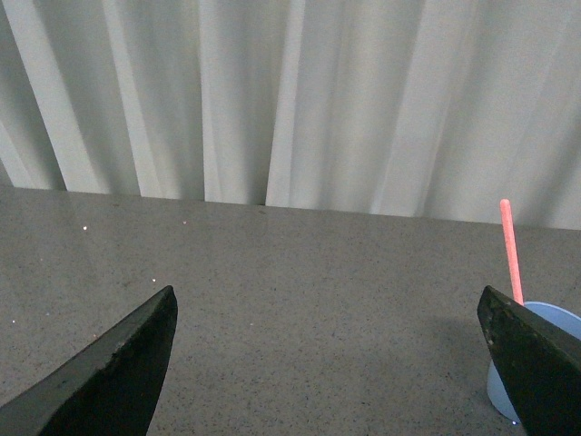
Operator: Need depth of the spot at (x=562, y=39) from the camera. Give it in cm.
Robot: Depth: 48.9cm.
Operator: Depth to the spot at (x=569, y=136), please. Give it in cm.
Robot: Around 58.0cm.
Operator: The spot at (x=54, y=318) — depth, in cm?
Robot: I'd say 44.9cm.
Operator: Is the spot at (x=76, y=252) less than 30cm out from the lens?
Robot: nope
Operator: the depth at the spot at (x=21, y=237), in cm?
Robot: I'd estimate 60.4cm.
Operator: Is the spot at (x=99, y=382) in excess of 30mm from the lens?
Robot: yep
